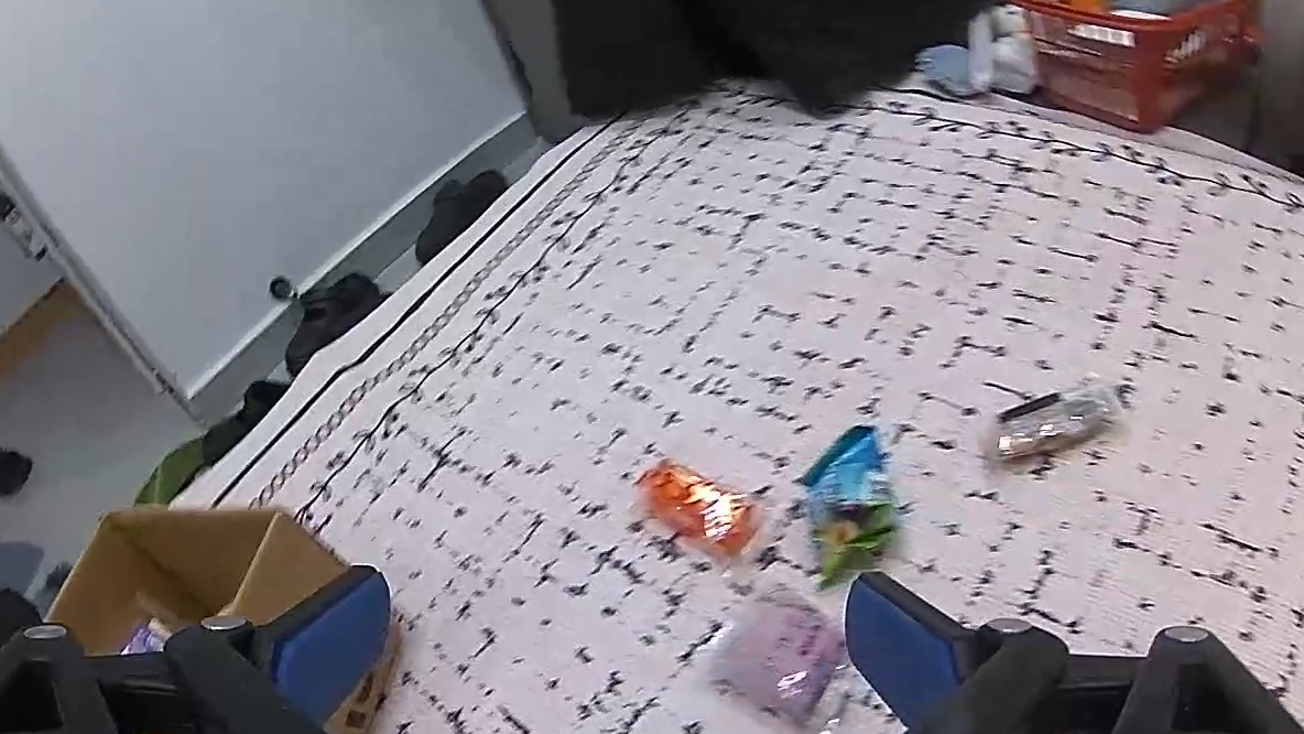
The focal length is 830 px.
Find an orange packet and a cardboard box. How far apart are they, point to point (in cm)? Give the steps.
Orange packet: pixel (697, 510), depth ≈ 33.9 cm
Cardboard box: pixel (196, 565), depth ≈ 37.6 cm
Difference in the image plane ≈ 25.3 cm
Depth difference = 37.6 - 33.9 = 3.7 cm
Total distance = √(difference in the image plane² + depth difference²) = √(25.3² + 3.7²) = 25.6 cm
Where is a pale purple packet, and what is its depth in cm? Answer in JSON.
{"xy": [780, 654], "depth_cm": 27.4}
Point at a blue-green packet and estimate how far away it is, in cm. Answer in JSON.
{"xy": [851, 499], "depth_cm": 29.8}
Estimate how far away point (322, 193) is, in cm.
142.7
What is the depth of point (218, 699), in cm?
7.1
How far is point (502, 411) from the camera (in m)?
0.449
